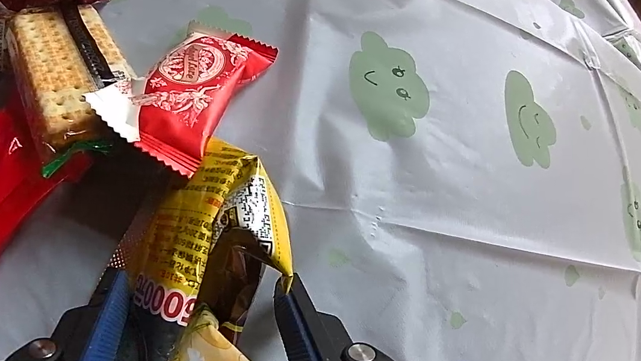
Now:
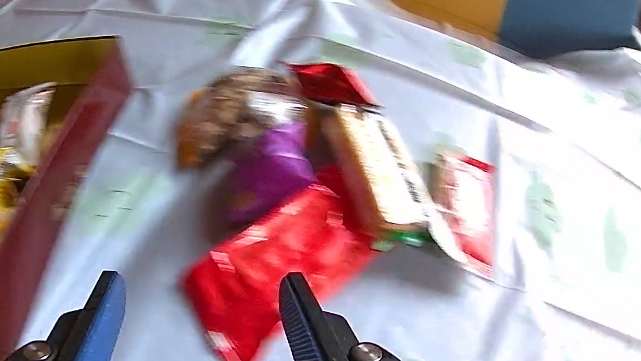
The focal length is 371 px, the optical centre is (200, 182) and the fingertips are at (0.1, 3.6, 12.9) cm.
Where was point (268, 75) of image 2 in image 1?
out of view
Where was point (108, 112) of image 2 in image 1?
out of view
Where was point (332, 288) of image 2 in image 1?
out of view
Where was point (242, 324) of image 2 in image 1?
out of view
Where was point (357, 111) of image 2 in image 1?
[52, 9]
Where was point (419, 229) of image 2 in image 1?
[103, 131]
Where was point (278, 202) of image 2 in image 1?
out of view
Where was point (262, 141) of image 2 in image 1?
out of view
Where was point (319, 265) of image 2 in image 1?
out of view
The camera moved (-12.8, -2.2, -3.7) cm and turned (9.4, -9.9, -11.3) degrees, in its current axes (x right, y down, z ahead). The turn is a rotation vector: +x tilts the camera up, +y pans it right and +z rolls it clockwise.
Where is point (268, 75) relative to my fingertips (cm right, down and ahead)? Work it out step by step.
In image 1: out of view, so can't triangulate
Depth ≈ 25.3 cm
Right of the camera ≈ 4.8 cm
Down from the camera ≈ -7.6 cm
From the fingertips = (right, down, depth) - fingertips = (4.8, -7.6, 25.3) - (0.1, 3.6, 12.9) = (4.7, -11.2, 12.4) cm
Between the fingers? no
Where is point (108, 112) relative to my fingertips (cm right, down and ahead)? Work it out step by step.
In image 1: out of view, so can't triangulate
Depth ≈ 26.7 cm
Right of the camera ≈ -6.9 cm
Down from the camera ≈ -5.2 cm
From the fingertips = (right, down, depth) - fingertips = (-6.9, -5.2, 26.7) - (0.1, 3.6, 12.9) = (-7.0, -8.8, 13.8) cm
Between the fingers? no
